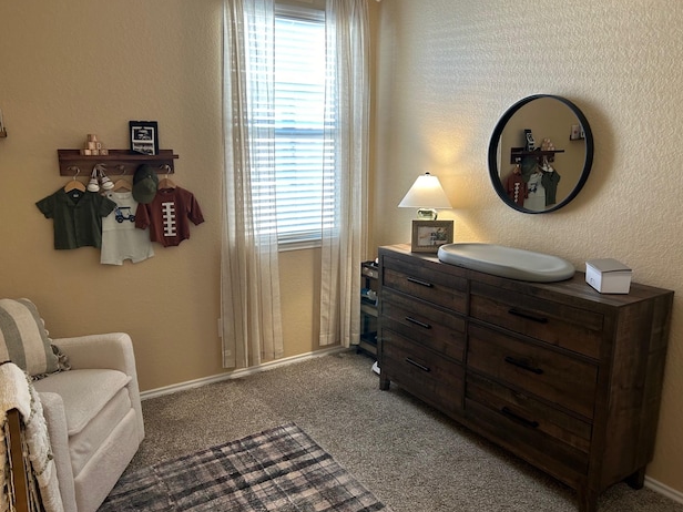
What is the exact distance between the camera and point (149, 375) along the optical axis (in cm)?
324

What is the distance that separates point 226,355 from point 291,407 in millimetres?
597

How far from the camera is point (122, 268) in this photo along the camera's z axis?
10.0 feet

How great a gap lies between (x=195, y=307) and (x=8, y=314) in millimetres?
1095

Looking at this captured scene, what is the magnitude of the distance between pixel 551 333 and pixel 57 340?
7.54 ft

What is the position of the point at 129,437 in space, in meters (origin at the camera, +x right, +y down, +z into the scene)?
(-1.00, 0.85, 2.48)

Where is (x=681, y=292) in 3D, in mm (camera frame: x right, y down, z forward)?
(1411, 150, 2214)

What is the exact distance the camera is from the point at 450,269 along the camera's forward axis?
106 inches

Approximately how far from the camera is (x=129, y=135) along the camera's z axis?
9.70 feet

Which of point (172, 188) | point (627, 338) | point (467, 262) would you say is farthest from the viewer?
point (172, 188)

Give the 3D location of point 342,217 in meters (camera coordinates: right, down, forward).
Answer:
(0.00, -0.27, 3.71)

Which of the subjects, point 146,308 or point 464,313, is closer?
point 464,313

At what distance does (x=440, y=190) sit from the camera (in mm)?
3135

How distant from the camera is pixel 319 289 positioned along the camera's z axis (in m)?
3.78

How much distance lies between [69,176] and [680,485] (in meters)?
3.29

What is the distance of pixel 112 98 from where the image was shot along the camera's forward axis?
289 cm

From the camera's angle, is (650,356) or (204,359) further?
(204,359)

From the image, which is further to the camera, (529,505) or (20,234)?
(20,234)

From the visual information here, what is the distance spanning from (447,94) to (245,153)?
128 cm

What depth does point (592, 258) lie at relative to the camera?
2522 mm

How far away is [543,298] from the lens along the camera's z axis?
88.8 inches

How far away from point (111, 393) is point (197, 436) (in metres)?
0.64

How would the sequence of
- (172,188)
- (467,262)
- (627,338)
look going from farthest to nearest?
1. (172,188)
2. (467,262)
3. (627,338)
